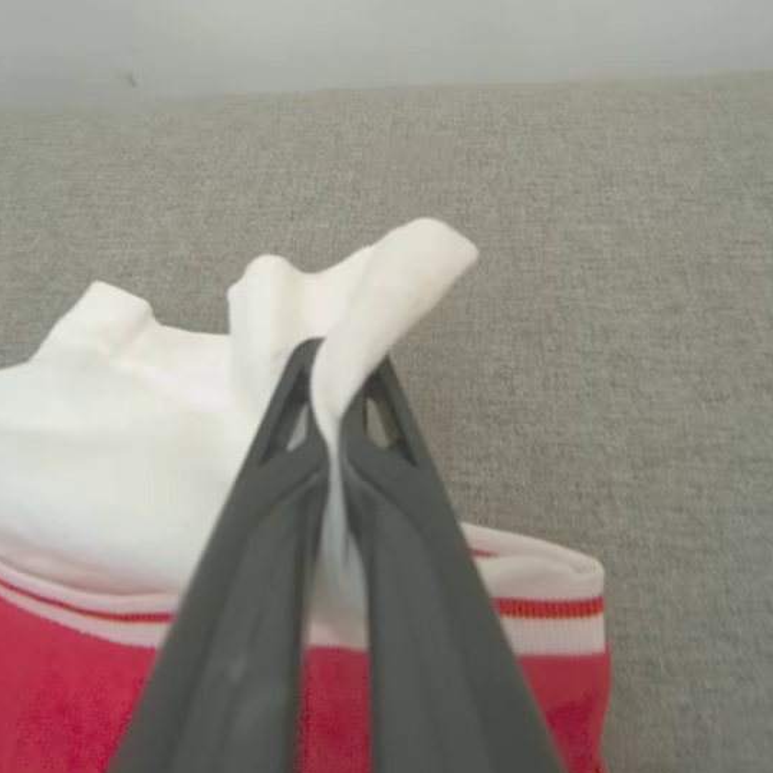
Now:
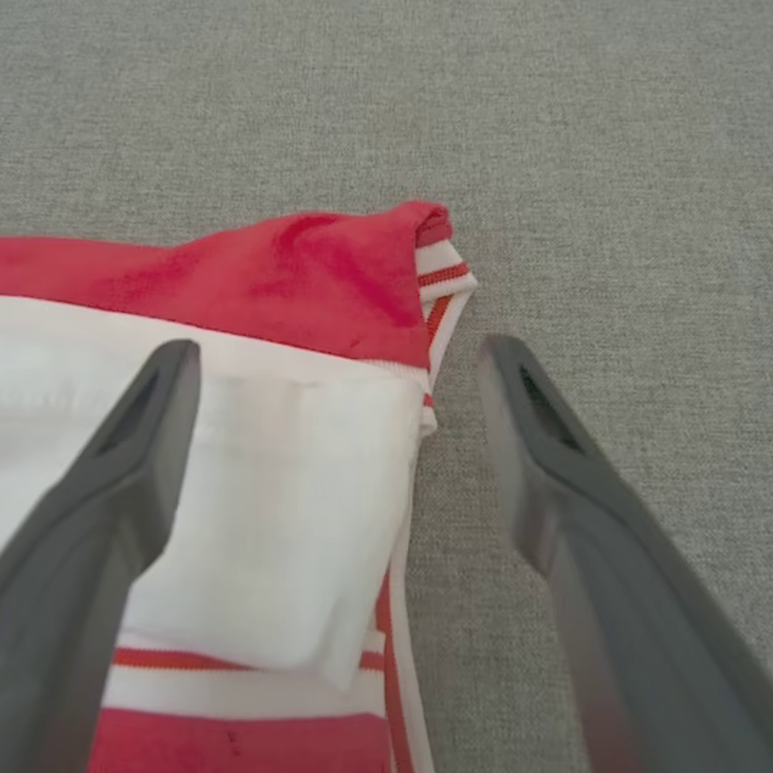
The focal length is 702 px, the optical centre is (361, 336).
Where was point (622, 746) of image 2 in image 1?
on the gripper
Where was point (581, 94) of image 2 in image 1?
out of view
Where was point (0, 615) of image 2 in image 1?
on the gripper
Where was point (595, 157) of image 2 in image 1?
out of view
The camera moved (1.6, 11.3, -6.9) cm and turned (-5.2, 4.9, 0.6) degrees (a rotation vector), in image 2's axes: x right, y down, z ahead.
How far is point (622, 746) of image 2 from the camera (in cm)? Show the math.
In image 1: it moves with the camera, so can't triangulate
Depth by eye ≈ 6.1 cm
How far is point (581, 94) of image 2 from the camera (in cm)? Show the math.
In image 1: out of view, so can't triangulate
Depth by eye ≈ 23.5 cm
